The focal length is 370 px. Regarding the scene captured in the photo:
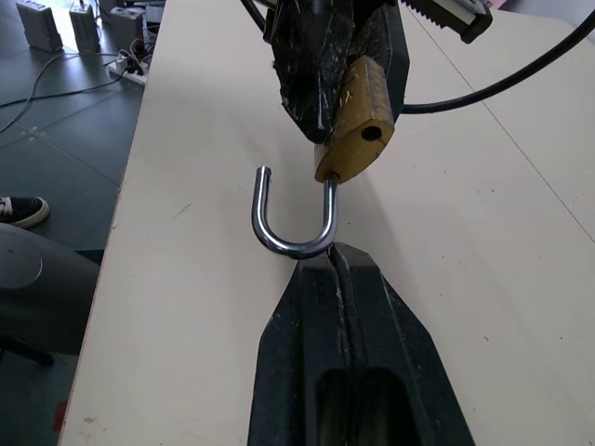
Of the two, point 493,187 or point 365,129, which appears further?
point 493,187

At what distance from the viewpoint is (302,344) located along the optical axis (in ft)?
0.201

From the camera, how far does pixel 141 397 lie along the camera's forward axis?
175 mm

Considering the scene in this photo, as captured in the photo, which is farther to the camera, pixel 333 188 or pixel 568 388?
pixel 568 388

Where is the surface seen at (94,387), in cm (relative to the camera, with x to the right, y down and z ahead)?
(-9.8, 7.9, 17.4)

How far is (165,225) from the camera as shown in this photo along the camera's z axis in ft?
0.788

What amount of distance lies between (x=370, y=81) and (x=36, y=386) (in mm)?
962

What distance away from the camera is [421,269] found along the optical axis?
0.255 m

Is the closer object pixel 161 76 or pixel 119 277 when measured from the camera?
pixel 119 277

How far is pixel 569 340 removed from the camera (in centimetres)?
24.3

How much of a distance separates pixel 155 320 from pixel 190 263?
1.59 inches

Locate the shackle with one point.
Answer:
(289, 218)

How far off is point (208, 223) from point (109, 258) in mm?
65

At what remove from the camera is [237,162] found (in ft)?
0.956

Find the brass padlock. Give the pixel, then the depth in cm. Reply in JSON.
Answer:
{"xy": [356, 118], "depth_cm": 8.4}

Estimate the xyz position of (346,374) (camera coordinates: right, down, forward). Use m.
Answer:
(0.008, 0.024, 0.058)

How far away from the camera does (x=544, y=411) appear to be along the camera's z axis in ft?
0.680

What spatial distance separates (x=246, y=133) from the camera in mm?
317

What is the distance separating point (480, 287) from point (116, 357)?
0.235 meters
